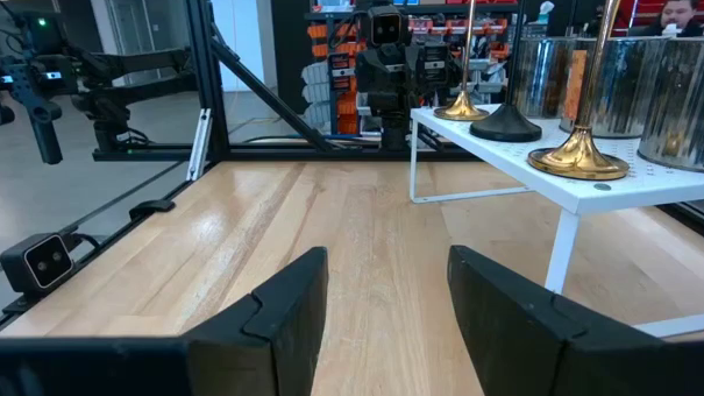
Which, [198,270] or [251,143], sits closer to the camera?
[198,270]

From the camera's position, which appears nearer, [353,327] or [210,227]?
[353,327]

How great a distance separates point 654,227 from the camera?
1.563 ft

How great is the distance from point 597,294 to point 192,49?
72.6 cm

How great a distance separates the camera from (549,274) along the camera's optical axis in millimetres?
272

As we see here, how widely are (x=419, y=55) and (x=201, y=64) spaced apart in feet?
1.362

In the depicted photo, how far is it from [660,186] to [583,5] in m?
5.231

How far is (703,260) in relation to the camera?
0.406 meters

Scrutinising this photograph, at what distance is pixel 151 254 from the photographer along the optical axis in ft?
1.469

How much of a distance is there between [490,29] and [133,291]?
2.302 m

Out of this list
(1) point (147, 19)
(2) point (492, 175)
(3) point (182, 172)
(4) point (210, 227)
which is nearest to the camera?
(4) point (210, 227)

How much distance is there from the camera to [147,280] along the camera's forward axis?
1.305 feet

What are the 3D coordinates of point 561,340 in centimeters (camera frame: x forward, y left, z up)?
(5.8, -3.2, -2.2)

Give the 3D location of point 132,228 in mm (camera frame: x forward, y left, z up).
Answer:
(510, 302, -42)

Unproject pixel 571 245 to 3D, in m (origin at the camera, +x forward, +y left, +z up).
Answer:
(0.252, -0.148, -0.032)

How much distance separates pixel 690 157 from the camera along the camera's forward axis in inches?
10.47

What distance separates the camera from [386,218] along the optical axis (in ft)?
1.703

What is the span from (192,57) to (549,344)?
0.783 meters

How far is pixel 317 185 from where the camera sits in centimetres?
63.7

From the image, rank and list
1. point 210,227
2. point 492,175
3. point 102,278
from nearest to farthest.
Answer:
point 102,278, point 210,227, point 492,175

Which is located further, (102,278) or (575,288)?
(102,278)

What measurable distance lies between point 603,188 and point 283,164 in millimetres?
591

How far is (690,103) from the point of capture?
0.260m
